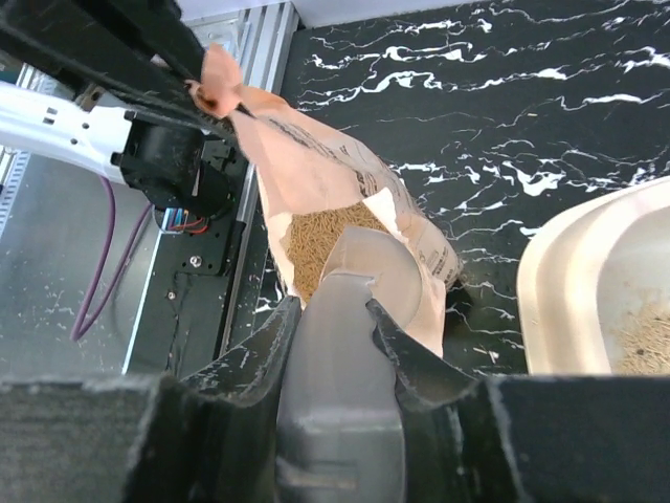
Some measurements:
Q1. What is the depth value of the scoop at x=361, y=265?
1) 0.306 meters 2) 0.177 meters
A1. 2

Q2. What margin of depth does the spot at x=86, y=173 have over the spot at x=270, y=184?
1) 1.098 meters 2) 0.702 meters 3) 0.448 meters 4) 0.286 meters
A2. 3

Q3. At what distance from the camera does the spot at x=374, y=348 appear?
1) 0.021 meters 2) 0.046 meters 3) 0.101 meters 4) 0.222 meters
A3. 3

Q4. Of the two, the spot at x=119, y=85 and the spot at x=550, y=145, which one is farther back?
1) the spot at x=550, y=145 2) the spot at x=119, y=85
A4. 1

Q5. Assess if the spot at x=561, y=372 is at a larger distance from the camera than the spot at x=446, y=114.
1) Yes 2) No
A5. 2

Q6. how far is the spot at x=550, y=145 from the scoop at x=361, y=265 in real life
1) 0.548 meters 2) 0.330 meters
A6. 2

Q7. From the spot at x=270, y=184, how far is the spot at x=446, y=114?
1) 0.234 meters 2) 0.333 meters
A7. 2

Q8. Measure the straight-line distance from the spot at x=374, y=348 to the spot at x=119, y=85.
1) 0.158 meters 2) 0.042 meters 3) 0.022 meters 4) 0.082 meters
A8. 1

